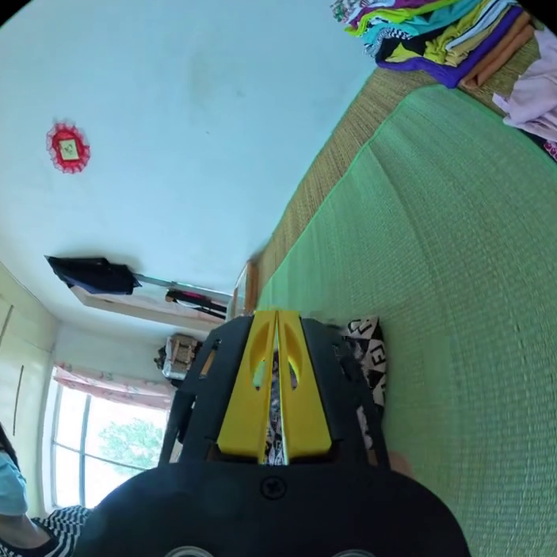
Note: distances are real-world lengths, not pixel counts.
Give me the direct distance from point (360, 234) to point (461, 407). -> 43.8 centimetres
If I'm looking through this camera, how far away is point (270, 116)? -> 82.6 centimetres
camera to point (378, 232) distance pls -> 46.6 centimetres
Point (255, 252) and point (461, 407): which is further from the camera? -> point (255, 252)
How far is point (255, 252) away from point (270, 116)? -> 92.0 centimetres
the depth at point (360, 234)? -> 53.6 centimetres
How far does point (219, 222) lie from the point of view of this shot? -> 135.4 centimetres
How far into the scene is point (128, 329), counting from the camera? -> 315.5 centimetres
